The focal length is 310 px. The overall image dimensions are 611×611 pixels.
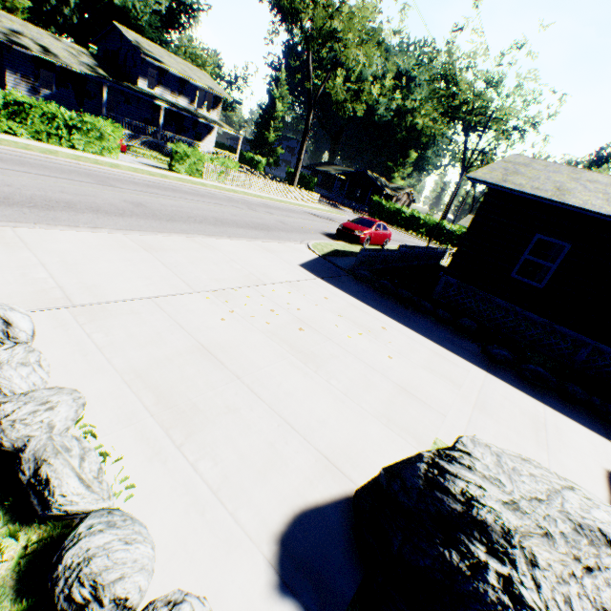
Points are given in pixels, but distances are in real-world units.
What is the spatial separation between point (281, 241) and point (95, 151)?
12.4 meters

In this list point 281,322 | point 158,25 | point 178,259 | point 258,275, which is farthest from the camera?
point 158,25

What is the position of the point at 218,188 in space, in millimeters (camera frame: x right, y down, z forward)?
(-5938, -7949, 20766)

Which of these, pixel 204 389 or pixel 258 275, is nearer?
pixel 204 389

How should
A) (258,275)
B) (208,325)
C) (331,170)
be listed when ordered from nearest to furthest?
(208,325) → (258,275) → (331,170)

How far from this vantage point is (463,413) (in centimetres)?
547

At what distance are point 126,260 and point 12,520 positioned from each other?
17.2 ft

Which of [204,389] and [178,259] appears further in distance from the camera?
[178,259]

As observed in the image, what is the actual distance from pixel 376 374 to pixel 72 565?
473 cm

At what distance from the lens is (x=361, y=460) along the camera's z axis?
376 cm

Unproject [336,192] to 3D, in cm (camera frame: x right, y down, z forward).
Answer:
(607, -2211, 5972)

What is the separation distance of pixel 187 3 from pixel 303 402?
2399 inches

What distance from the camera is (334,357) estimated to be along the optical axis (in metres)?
5.78

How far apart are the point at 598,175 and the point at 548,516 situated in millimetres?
16073

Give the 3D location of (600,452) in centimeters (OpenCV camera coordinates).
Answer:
(564, 280, 583)

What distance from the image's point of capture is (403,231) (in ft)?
139

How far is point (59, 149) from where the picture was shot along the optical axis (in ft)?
49.3

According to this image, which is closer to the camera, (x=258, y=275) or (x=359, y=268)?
(x=258, y=275)

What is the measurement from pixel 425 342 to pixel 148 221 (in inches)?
353

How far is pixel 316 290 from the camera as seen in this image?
8.85 meters

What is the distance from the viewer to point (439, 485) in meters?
2.43

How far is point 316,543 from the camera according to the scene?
2740 mm

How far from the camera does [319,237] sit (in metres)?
17.1
